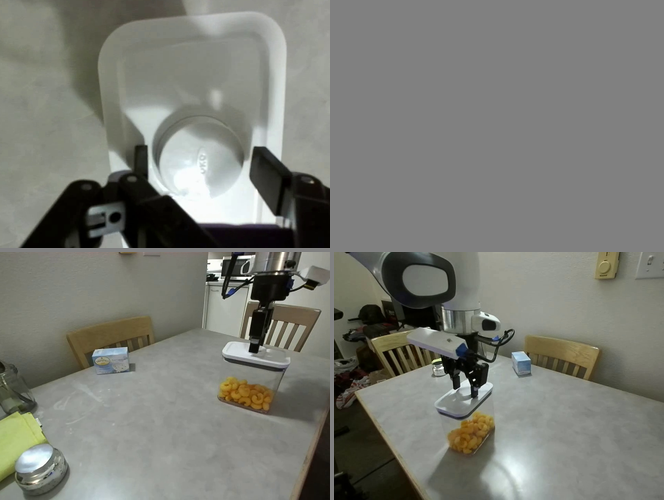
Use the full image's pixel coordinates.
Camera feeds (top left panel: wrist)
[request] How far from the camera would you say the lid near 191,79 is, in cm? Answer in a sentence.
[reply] Its depth is about 17.2 centimeters.
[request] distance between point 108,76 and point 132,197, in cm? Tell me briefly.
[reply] approx 8.2 centimeters
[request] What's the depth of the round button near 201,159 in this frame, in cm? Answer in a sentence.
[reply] It's 16.8 centimeters away.
